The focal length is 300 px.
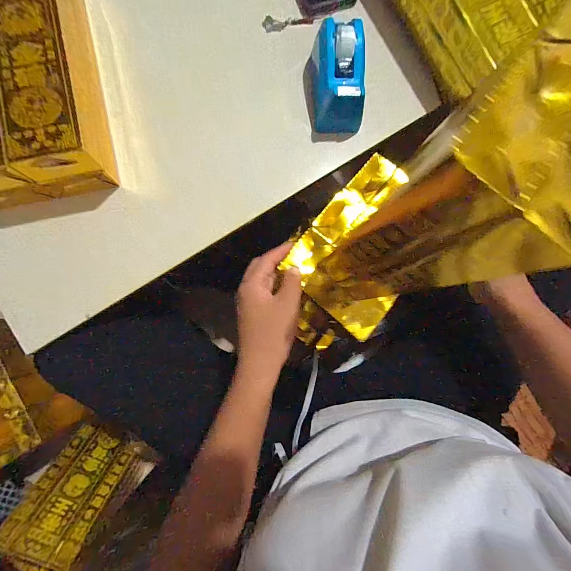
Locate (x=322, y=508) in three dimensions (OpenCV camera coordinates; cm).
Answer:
(2.9, 17.2, 23.6)

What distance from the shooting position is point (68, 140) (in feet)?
0.916

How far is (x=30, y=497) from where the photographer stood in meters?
0.546

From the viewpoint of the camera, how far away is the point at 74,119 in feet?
0.922

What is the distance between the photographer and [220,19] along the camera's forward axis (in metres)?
0.387

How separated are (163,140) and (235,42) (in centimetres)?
16.2

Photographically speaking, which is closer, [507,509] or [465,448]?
[507,509]

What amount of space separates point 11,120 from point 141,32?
0.208 meters

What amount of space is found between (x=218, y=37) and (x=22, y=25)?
0.207 m

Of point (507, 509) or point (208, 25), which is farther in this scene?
point (208, 25)

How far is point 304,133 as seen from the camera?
37.5 centimetres

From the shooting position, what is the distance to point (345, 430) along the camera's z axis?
1.057 feet

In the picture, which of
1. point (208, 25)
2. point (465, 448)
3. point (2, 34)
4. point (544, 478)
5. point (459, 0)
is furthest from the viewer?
point (208, 25)

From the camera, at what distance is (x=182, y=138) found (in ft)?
1.218

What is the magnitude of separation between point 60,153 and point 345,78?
0.308 metres

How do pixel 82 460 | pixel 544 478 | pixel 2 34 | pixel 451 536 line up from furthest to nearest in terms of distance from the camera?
pixel 82 460
pixel 2 34
pixel 544 478
pixel 451 536

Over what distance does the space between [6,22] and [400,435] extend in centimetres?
55.2

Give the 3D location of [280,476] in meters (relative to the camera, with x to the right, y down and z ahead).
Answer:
(-0.005, 0.186, 0.296)

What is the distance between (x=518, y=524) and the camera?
0.195 metres

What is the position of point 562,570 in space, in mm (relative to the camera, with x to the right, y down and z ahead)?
(153, 158, 169)

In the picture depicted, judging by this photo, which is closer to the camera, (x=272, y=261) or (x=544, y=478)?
(x=544, y=478)

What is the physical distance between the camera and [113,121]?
35.6cm

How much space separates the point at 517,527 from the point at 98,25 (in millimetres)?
634
